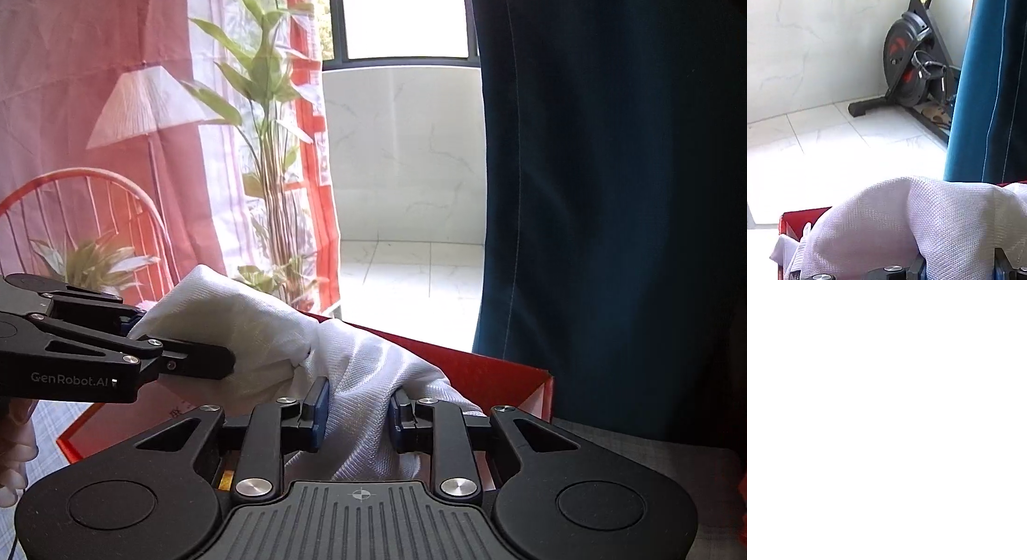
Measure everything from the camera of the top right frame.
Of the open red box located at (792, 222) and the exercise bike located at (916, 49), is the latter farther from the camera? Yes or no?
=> Yes.
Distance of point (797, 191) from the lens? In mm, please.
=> Roughly 1282 millimeters.
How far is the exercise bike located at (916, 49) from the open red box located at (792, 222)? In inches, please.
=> Roughly 52.3 inches.
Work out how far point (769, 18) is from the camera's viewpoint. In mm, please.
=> Roughly 1607 millimeters.
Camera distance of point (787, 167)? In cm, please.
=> Roughly 141.8 centimeters.
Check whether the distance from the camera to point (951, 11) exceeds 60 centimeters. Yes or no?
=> Yes.
